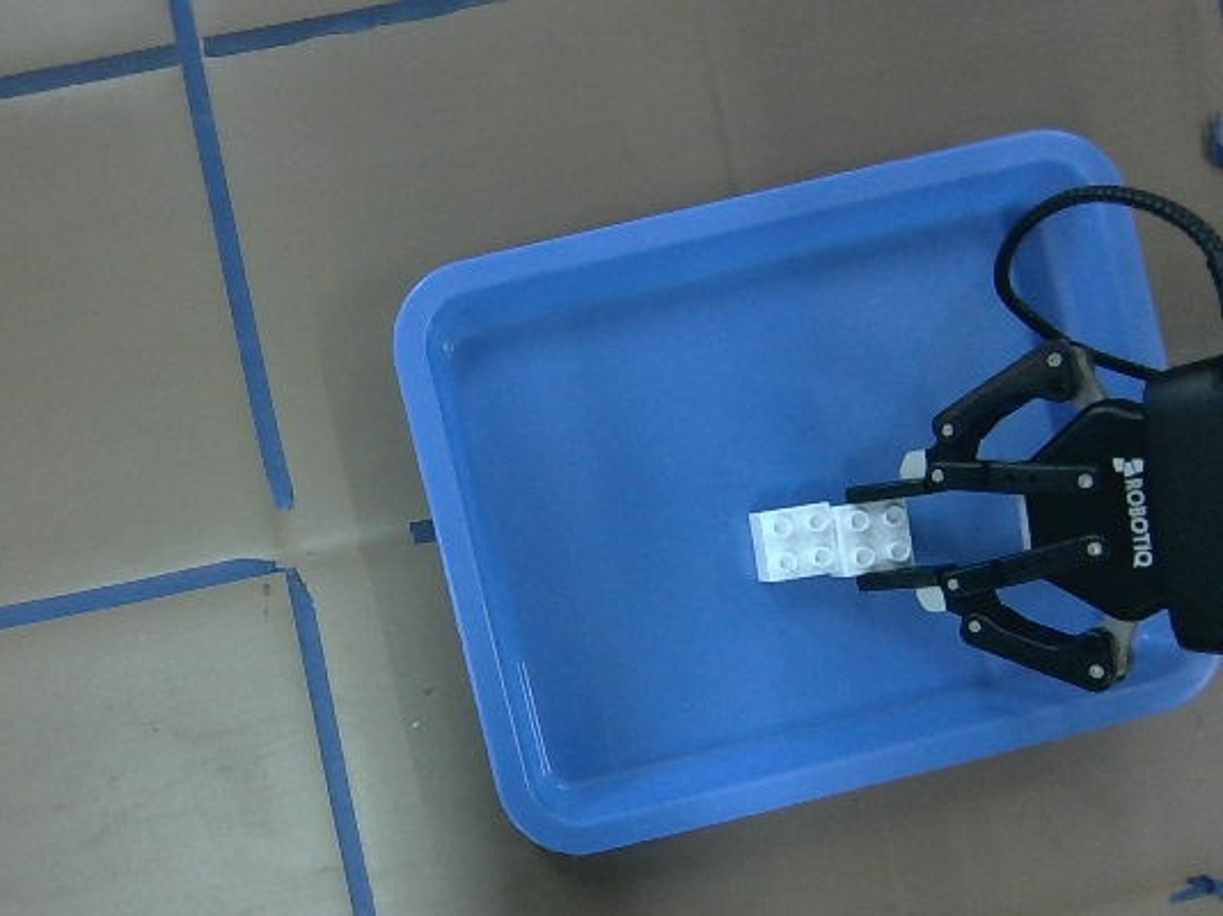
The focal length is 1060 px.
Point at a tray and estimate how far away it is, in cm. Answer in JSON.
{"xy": [630, 388], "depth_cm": 49.6}
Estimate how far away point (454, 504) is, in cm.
46.4
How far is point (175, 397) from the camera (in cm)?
49.4
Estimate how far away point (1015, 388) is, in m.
0.404
